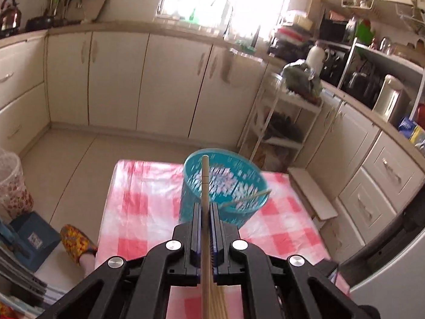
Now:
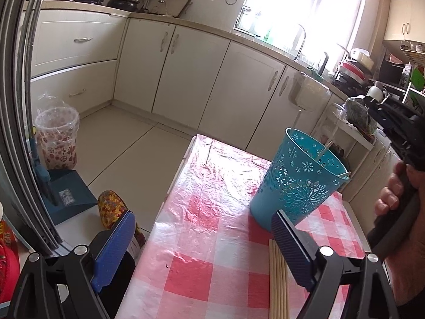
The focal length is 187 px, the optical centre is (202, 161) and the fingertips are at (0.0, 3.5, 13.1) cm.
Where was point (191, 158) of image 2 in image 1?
[113, 196]
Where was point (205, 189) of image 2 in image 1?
[130, 227]
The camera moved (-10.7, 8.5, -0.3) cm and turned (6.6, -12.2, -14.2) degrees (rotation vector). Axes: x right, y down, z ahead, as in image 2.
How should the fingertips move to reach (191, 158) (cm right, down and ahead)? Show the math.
Same point in image 1: (113, 196)
Lens distortion: too large to triangulate
Depth by eye ≈ 39.0 cm
Right of the camera = (x - centre x) · depth / focal length = (191 - 202) · 39.0 / 187 = -2.3 cm
Down from the camera = (y - centre y) · depth / focal length = (158 - 161) · 39.0 / 187 = -0.6 cm
Offset = (right, down, depth) - fingertips = (-2.3, -0.6, 39.0) - (0.0, 3.5, 13.1) = (-2.3, -4.1, 25.9) cm
Between the fingers? no
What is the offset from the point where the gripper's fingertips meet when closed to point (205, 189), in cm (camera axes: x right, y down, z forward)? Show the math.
Same point in image 1: (130, 227)
Lens distortion: too large to triangulate
Depth by eye ≈ 33.9 cm
Right of the camera = (x - centre x) · depth / focal length = (205 - 202) · 33.9 / 187 = 0.5 cm
Down from the camera = (y - centre y) · depth / focal length = (189 - 161) · 33.9 / 187 = 5.1 cm
Offset = (right, down, depth) - fingertips = (0.5, 5.1, 33.9) - (0.0, 3.5, 13.1) = (0.5, 1.6, 20.8) cm
Between the fingers? no
